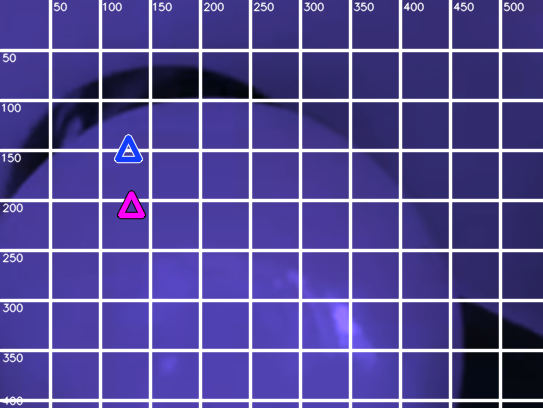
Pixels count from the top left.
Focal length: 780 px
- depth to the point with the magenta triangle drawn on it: 7.6 cm.
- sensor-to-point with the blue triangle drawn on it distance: 7.9 cm.
